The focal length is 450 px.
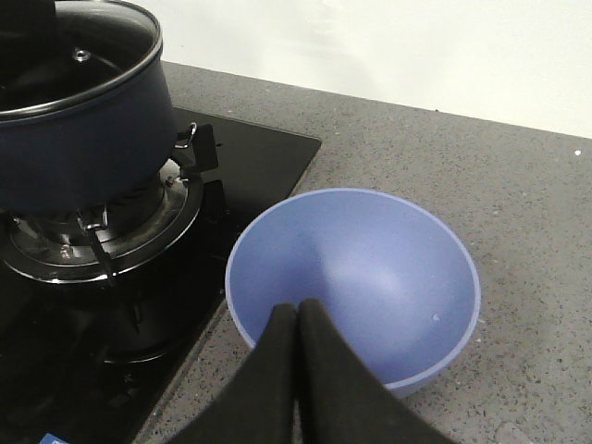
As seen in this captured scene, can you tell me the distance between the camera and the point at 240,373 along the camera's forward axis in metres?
0.081

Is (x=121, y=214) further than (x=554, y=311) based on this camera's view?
Yes

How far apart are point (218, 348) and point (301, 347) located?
24.2 cm

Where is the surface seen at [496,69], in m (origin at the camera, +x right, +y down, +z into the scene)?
(0.201, -0.146, 0.467)

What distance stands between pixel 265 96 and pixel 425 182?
0.231 m

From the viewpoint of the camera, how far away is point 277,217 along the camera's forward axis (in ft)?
1.041

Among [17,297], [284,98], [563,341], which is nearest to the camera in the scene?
[563,341]

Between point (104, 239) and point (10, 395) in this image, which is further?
point (104, 239)

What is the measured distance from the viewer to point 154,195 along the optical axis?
39.0 centimetres

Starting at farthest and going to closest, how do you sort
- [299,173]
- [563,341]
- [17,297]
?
1. [299,173]
2. [17,297]
3. [563,341]

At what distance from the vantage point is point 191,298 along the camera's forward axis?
0.343 meters

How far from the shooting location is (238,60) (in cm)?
58.0

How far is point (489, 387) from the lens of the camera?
0.292m

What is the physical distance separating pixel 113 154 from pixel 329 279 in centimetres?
17.6

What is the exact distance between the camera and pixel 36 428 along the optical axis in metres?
0.276

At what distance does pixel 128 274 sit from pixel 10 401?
10.9cm

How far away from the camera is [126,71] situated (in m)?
0.287

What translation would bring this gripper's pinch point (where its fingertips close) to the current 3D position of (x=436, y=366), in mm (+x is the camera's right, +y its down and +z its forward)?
(67, 44, 107)

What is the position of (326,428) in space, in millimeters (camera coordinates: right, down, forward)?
(4, 30, 64)

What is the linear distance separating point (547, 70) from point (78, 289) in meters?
0.469

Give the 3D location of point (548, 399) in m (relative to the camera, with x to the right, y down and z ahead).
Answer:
(0.155, 0.117, 0.285)

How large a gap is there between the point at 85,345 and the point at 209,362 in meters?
0.087

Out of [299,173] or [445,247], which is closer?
[445,247]

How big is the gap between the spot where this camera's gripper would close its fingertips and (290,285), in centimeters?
21.8

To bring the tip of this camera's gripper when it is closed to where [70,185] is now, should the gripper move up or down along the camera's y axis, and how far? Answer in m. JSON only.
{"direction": "up", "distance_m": 0.050}

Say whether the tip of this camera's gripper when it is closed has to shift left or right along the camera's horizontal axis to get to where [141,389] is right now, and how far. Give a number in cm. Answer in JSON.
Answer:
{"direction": "left", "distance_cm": 10.2}

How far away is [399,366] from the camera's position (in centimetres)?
28.4
